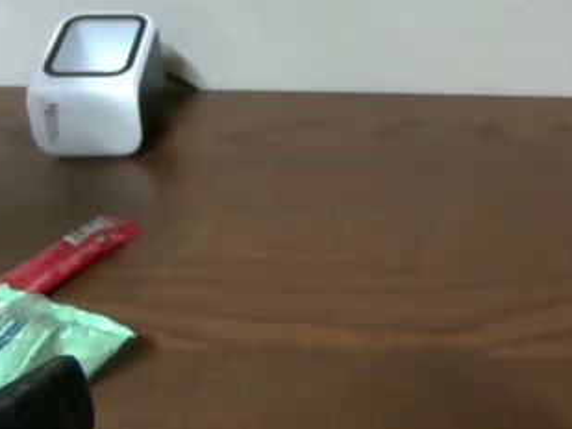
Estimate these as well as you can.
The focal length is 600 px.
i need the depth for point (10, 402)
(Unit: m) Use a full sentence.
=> Relative to the camera, point (10, 402) sits at a depth of 0.087 metres.
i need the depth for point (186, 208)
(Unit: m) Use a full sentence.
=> Relative to the camera, point (186, 208) sits at a depth of 0.446 metres.
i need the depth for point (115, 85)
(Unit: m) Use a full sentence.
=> Relative to the camera, point (115, 85) sits at a depth of 0.484 metres.
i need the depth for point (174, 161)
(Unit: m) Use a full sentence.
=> Relative to the camera, point (174, 161) sits at a depth of 0.503 metres.
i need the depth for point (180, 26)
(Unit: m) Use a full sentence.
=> Relative to the camera, point (180, 26) sits at a depth of 0.594 metres.
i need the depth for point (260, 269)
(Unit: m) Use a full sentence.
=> Relative to the camera, point (260, 269) sits at a depth of 0.381 metres.
